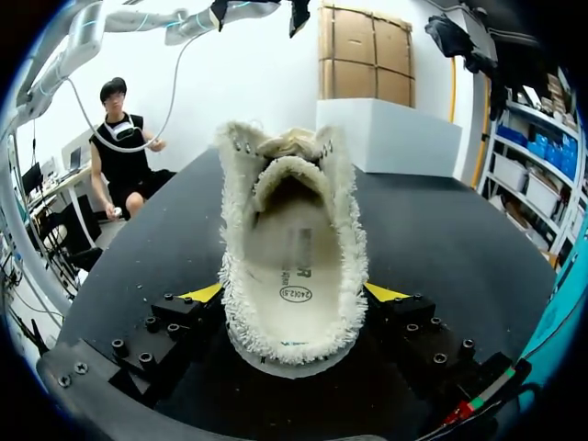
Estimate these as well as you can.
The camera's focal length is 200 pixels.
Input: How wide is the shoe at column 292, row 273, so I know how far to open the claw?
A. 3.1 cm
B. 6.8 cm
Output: B
